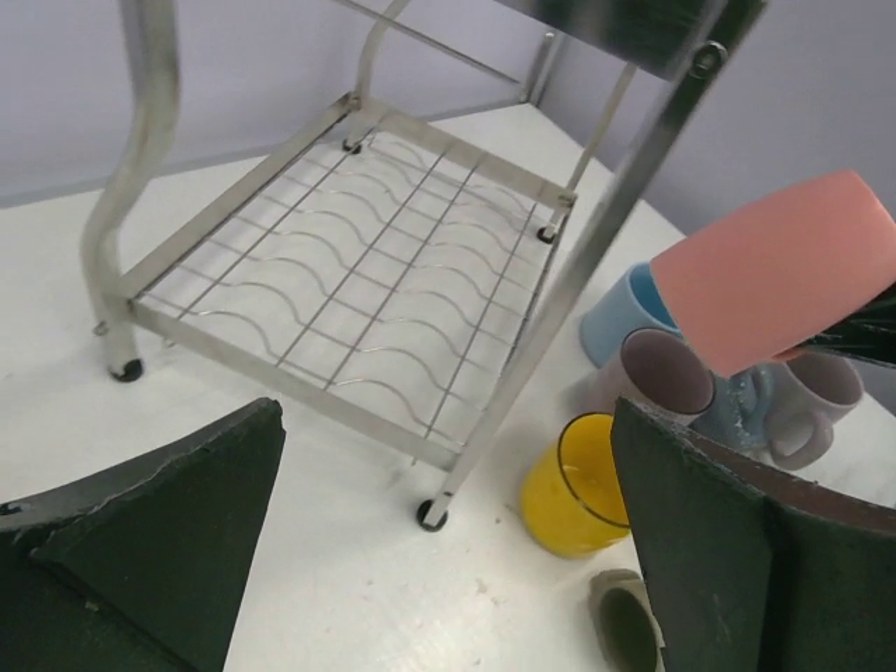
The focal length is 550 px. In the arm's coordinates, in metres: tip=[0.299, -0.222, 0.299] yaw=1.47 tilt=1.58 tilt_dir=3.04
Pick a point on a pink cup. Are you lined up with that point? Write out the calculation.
Pink cup: pixel (776, 272)
Spot straight below the gripper: (336, 633)
Gap right in the picture ≈ 0.170 m
Gap up in the picture ≈ 0.120 m
Picture right, in the arm's axes = (cos(yaw), sin(yaw)) = (cos(1.47), sin(1.47)) = (0.101, 0.995)
Picture up, in the arm's axes = (-sin(yaw), cos(yaw)) = (-0.995, 0.101)
Move = gap right * picture right + gap up * picture up = 0.170 * (0.101, 0.995) + 0.120 * (-0.995, 0.101) = (-0.102, 0.181) m
New position = tip + move = (0.299, -0.222) + (-0.102, 0.181) = (0.197, -0.041) m
Distance to move = sqrt((-0.102)^2 + 0.181^2) = 0.208 m
Lined up (within 0.02 m)? 0.208 >= 0.02, so no
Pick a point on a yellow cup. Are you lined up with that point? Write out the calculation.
Yellow cup: pixel (574, 507)
Spot straight below the gripper: (336, 633)
Gap right in the picture ≈ 0.141 m
Gap up in the picture ≈ 0.071 m
Picture right, in the arm's axes = (cos(yaw), sin(yaw)) = (cos(1.47), sin(1.47)) = (0.101, 0.995)
Picture up, in the arm's axes = (-sin(yaw), cos(yaw)) = (-0.995, 0.101)
Move = gap right * picture right + gap up * picture up = 0.141 * (0.101, 0.995) + 0.071 * (-0.995, 0.101) = (-0.056, 0.147) m
New position = tip + move = (0.299, -0.222) + (-0.056, 0.147) = (0.243, -0.075) m
Distance to move = sqrt((-0.056)^2 + 0.147^2) = 0.157 m
Lined up (within 0.02 m)? 0.157 >= 0.02, so no
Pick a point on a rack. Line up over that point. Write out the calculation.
Rack: pixel (366, 276)
Spot straight below the gripper: (336, 633)
Gap right in the picture ≈ -0.017 m, ignoring height (the point only appears right of the landing spot because of the viewpoint)
Gap up in the picture ≈ 0.321 m
Picture right, in the arm's axes = (cos(yaw), sin(yaw)) = (cos(1.47), sin(1.47)) = (0.101, 0.995)
Picture up, in the arm's axes = (-sin(yaw), cos(yaw)) = (-0.995, 0.101)
Move = gap right * picture right + gap up * picture up = -0.017 * (0.101, 0.995) + 0.321 * (-0.995, 0.101) = (-0.321, 0.016) m
New position = tip + move = (0.299, -0.222) + (-0.321, 0.016) = (-0.022, -0.206) m
Distance to move = sqrt((-0.321)^2 + 0.016^2) = 0.321 m
Lined up before the move (within 0.02 m)? 0.321 >= 0.02, so no
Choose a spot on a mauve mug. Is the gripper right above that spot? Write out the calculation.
Mauve mug: pixel (654, 370)
Spot straight below the gripper: (336, 633)
Gap right in the picture ≈ 0.238 m
Gap up in the picture ≈ 0.209 m
Picture right, in the arm's axes = (cos(yaw), sin(yaw)) = (cos(1.47), sin(1.47)) = (0.101, 0.995)
Picture up, in the arm's axes = (-sin(yaw), cos(yaw)) = (-0.995, 0.101)
Move = gap right * picture right + gap up * picture up = 0.238 * (0.101, 0.995) + 0.209 * (-0.995, 0.101) = (-0.184, 0.258) m
New position = tip + move = (0.299, -0.222) + (-0.184, 0.258) = (0.115, 0.036) m
Distance to move = sqrt((-0.184)^2 + 0.258^2) = 0.317 m
Lined up (within 0.02 m)? 0.317 >= 0.02, so no
